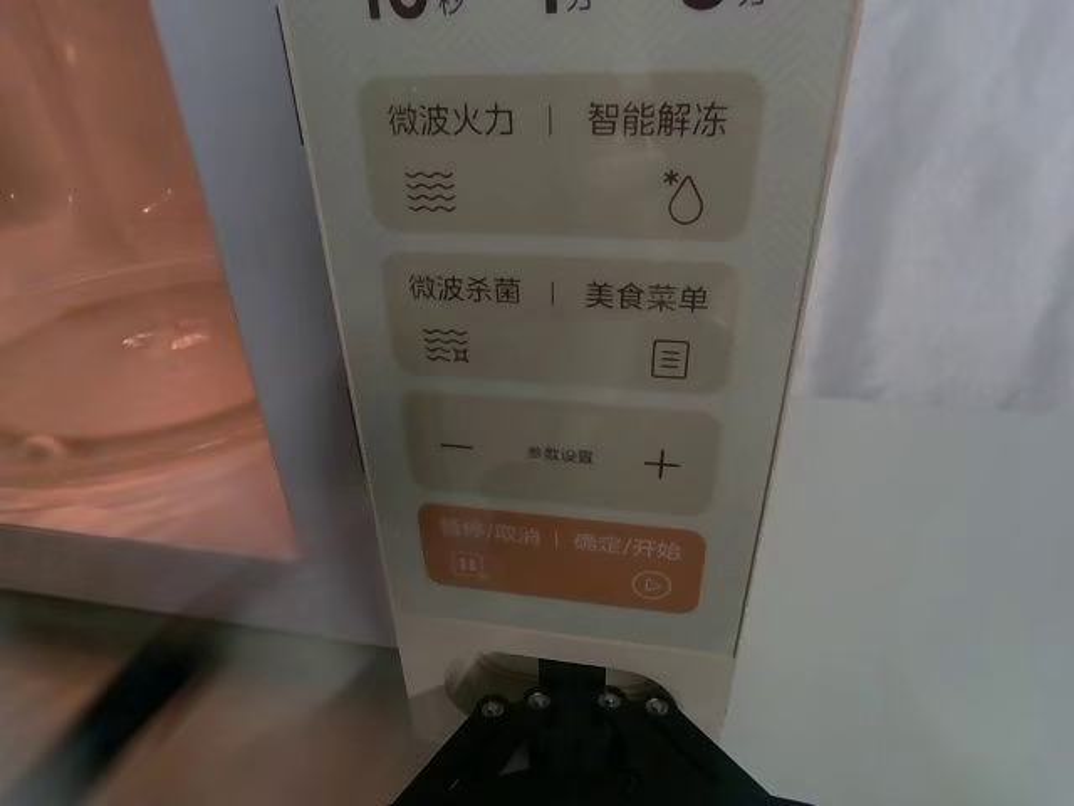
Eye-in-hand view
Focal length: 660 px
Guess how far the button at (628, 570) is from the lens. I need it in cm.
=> 13.4 centimeters
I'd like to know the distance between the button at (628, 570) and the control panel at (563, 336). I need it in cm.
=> 5.3 centimeters
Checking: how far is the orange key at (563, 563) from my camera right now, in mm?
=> 137 millimeters
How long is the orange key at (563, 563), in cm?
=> 5.8 centimeters
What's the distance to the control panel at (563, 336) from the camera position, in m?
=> 0.110 meters
